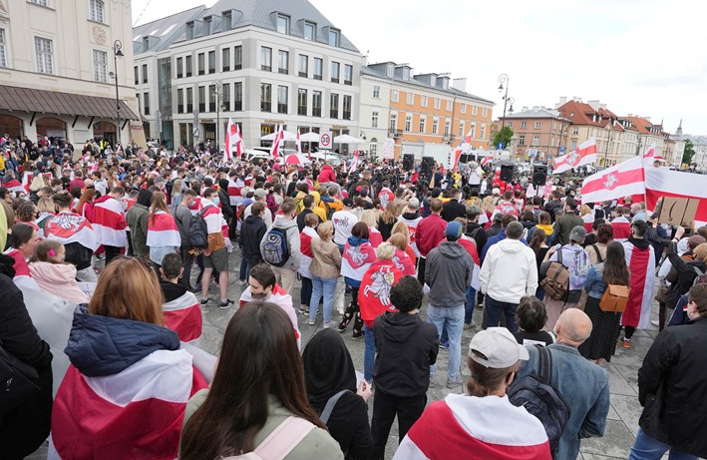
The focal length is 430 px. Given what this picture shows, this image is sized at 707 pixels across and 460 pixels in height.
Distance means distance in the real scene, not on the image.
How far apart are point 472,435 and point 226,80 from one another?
4375cm

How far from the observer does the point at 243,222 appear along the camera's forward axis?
6.78 metres

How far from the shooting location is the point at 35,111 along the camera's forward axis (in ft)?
82.9

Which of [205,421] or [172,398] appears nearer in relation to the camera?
[205,421]

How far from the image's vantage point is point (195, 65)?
4366 cm

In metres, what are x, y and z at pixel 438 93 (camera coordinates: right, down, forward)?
(11.23, -18.03, 56.28)

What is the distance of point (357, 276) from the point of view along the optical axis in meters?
5.77

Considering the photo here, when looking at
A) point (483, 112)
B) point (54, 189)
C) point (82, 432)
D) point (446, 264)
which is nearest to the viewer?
point (82, 432)

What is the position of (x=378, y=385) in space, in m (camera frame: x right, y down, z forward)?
(0.20, 1.23, 3.34)

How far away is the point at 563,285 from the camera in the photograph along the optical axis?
17.4 feet

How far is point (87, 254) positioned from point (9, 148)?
768 inches

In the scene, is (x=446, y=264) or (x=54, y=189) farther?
(x=54, y=189)

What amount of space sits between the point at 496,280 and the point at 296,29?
42669 millimetres

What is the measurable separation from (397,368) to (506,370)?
1.34 metres

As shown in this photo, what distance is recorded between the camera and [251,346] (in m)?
1.60

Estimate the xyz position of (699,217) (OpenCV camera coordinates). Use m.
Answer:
(7.59, -0.28, 9.23)

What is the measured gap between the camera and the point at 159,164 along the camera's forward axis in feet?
62.0

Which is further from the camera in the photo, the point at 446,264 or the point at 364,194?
the point at 364,194

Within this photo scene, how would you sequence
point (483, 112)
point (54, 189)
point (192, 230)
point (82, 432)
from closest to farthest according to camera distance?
point (82, 432) → point (192, 230) → point (54, 189) → point (483, 112)

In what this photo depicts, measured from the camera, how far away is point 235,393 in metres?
1.56

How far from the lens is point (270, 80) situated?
4045 centimetres

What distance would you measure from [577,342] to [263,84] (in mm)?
41402

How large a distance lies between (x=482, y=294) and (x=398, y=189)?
4.14 meters
